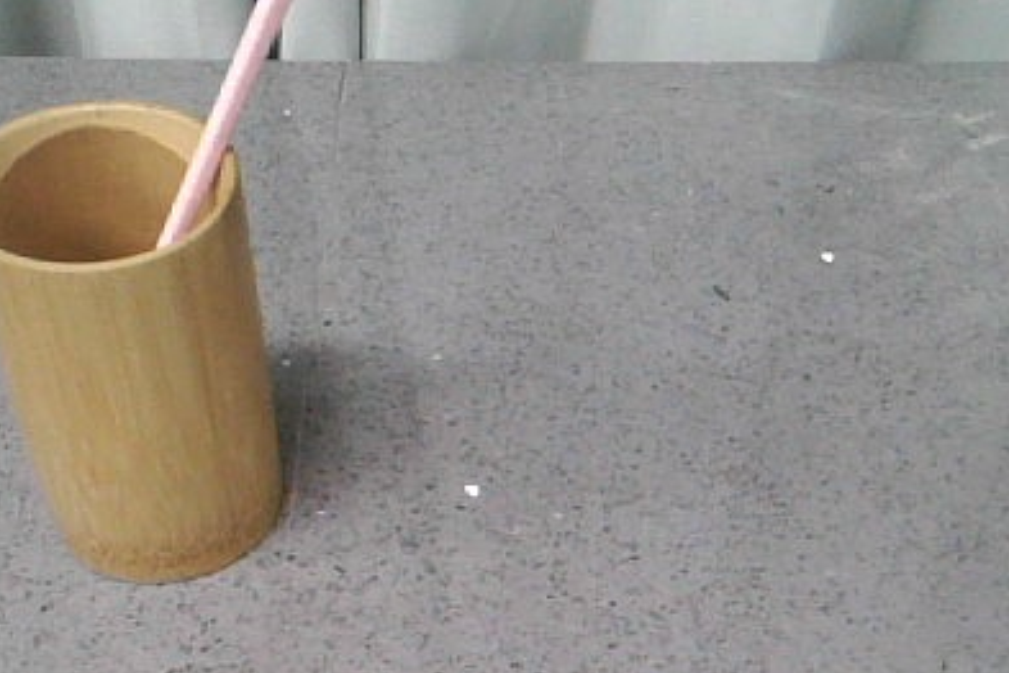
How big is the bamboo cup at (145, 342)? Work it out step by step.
Actual size ~ 14.5 cm
Endpoints: (63, 108), (223, 564)
Size in the image = sqrt((223 - 63)**2 + (564 - 108)**2) = 483 px
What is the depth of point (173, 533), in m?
0.39
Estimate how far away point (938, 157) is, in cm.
58.7
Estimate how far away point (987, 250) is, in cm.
54.0
